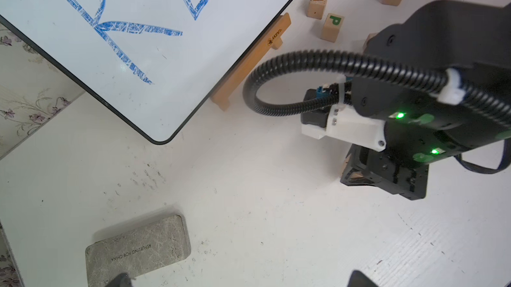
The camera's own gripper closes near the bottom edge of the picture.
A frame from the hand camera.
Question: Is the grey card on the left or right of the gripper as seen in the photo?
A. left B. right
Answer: A.

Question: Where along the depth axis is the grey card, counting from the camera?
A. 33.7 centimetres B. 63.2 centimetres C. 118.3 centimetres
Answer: A.

